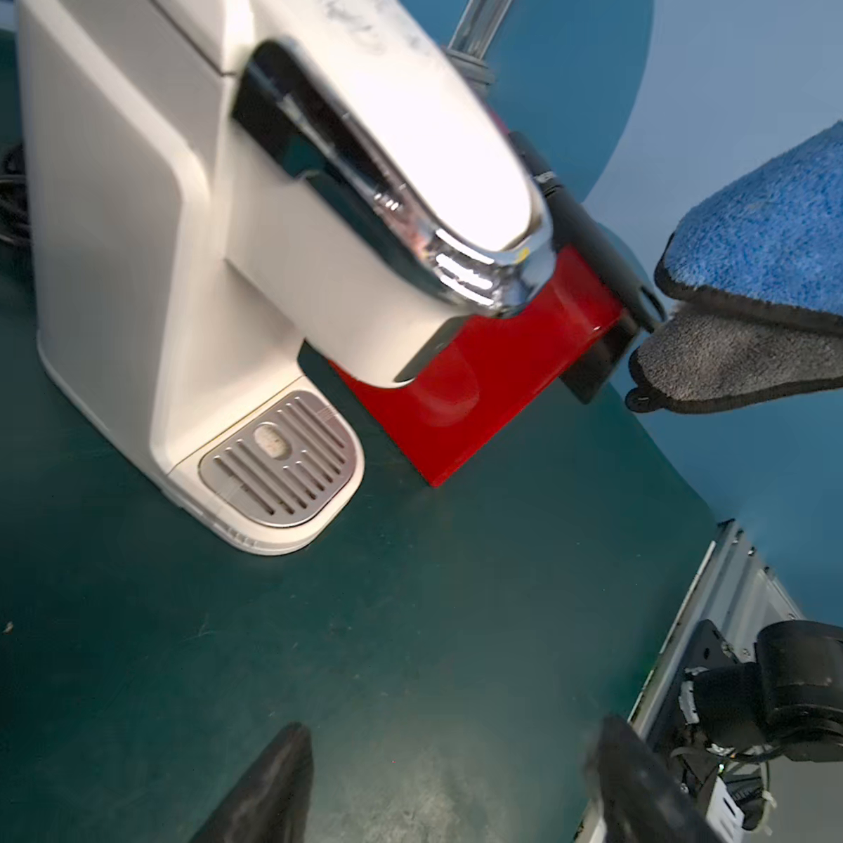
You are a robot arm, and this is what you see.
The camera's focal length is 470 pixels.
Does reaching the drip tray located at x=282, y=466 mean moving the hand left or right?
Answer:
Left
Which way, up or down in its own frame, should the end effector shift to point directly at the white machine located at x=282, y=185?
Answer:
Up
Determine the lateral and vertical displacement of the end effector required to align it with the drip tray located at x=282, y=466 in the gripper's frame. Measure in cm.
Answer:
10.8 centimeters left and 6.3 centimeters down
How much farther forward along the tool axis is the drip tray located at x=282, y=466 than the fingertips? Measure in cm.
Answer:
19.2 centimeters
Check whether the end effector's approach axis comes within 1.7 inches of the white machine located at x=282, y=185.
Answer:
No
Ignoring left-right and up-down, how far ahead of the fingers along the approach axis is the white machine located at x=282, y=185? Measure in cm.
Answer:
11.1 centimeters
